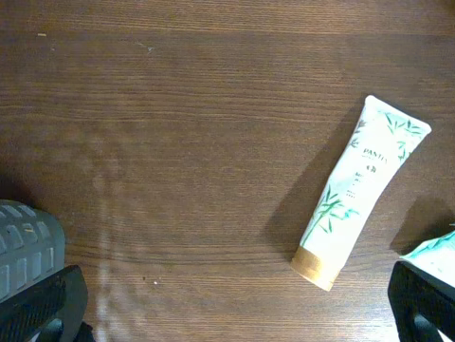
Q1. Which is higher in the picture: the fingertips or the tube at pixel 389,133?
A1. the tube at pixel 389,133

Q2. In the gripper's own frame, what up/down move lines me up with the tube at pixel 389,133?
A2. down: 3.7 cm

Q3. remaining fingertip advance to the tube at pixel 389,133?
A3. 24.8 cm

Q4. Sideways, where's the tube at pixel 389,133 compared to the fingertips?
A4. right: 16.3 cm

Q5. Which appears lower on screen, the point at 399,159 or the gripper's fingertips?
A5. the gripper's fingertips

